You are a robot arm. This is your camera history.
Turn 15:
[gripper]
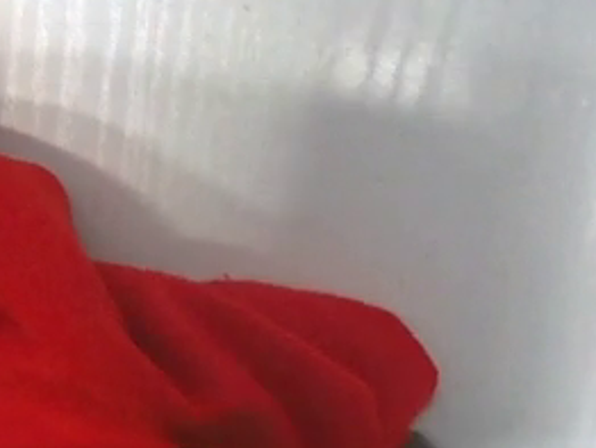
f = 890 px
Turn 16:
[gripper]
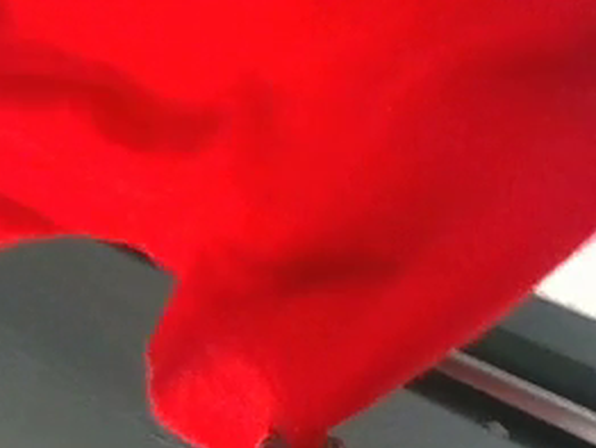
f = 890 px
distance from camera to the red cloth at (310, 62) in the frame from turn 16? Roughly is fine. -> 8 in.
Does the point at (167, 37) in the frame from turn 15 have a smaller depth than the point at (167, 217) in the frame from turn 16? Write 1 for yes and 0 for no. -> 1
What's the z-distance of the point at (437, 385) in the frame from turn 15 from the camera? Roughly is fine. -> 6 in.
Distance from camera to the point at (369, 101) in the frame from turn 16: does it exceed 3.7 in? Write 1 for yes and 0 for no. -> 1
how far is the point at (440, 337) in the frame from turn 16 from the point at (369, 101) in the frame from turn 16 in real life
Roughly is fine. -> 2 in.
